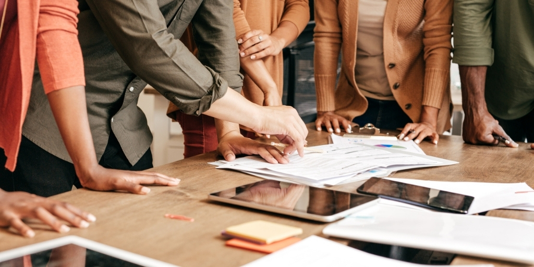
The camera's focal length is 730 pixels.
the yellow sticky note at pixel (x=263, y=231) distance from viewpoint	0.936 metres
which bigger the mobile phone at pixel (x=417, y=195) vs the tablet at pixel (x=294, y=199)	the tablet
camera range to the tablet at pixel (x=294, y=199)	1.084 metres
